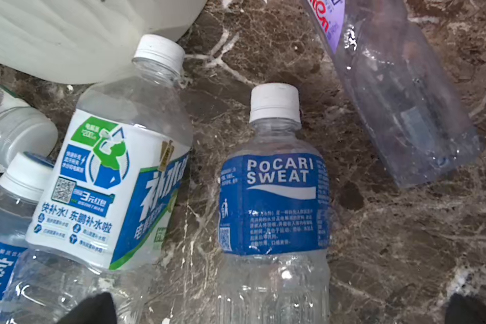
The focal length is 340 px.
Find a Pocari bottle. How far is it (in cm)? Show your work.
Position in the image: (273, 273)
Edges: (222, 249), (325, 249)
Size in pixels = 325 - 222 = 103 px
Real size ~ 5.4 cm
Depth = focal length * real size / size in pixels = 340 * 5.4 / 103 = 17.8 cm
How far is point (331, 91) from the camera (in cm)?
24.7
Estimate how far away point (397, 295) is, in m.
0.21
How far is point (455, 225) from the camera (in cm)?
21.7
